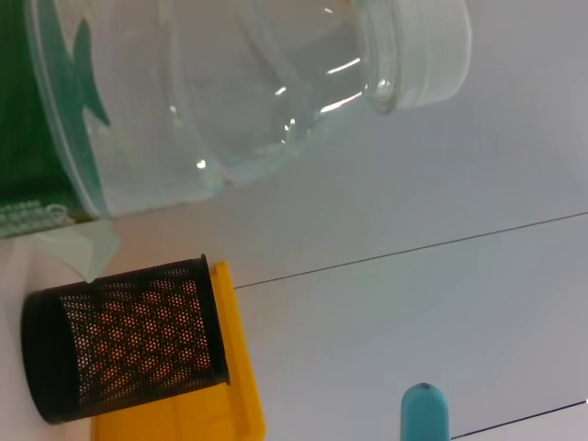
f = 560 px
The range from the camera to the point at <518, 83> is 18.9in.
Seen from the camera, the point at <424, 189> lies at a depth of 20.8in.
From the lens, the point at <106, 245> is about 9.8in away.
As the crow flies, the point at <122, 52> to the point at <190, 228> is 15.3in.
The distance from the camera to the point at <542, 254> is 24.7in.
